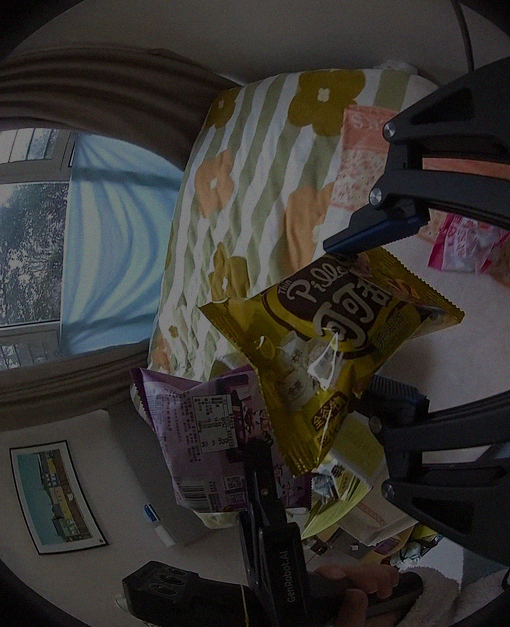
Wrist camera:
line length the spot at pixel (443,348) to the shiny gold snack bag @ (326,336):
10.6 inches.
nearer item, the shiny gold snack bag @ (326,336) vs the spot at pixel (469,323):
The shiny gold snack bag @ (326,336).
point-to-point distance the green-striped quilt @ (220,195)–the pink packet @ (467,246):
32.8 inches.
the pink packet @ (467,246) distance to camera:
7.5 inches.
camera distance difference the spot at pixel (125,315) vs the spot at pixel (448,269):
45.9 inches.
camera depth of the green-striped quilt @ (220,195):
32.3 inches.
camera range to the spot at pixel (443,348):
9.8 inches.
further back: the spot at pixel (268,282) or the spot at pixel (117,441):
The spot at pixel (117,441).
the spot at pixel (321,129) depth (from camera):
19.6 inches.
